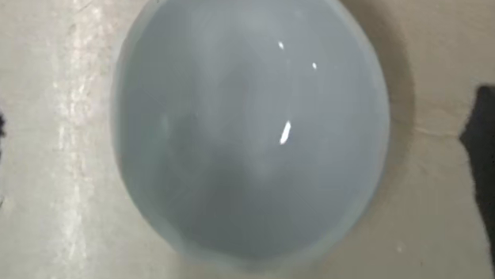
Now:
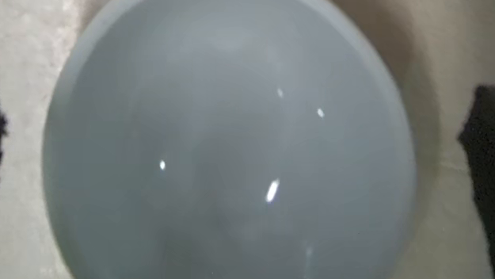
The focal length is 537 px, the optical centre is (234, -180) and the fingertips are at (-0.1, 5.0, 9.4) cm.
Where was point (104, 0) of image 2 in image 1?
out of view
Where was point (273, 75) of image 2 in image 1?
[284, 46]
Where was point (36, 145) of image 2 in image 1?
[98, 110]
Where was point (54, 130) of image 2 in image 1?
[116, 87]
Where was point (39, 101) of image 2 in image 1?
[99, 75]
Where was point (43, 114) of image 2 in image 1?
[105, 85]
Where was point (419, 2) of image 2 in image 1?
out of view
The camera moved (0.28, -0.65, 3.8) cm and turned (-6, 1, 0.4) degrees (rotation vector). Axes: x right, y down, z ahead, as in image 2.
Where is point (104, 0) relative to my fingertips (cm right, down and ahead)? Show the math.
Same point in image 1: out of view, so can't triangulate
Depth ≈ 12.0 cm
Right of the camera ≈ -2.9 cm
Down from the camera ≈ 3.8 cm
Offset = (right, down, depth) − fingertips = (-2.9, 3.8, 12.0) − (-0.1, 5.0, 9.4) = (-2.8, -1.2, 2.6) cm
Between the fingers? no
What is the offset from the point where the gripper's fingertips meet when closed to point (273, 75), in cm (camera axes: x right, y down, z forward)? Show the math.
Same point in image 1: (284, 46)
Lens distortion: small
With the camera's turn undone = (284, 46) rotated by (6, -1, -0.4) degrees = (274, -18)
Parallax in y = -18 − 75 = -93 px
Pixels from centre = -18 − (-180) = 162 px
Depth = (focal length × move down − pixels from centre × move ahead) / parallax = (537 × (-0.65) − 162 × 3.8) / (-93) = (-349.05 − 615.6) / (-93) = -964.65 / (-93) = 10.4 cm
Right of the camera ≈ 0.8 cm
Down from the camera ≈ 4.6 cm
Offset = (right, down, depth) − fingertips = (0.8, 4.6, 10.4) − (-0.1, 5.0, 9.4) = (0.9, -0.4, 1.0) cm
Between the fingers? maybe
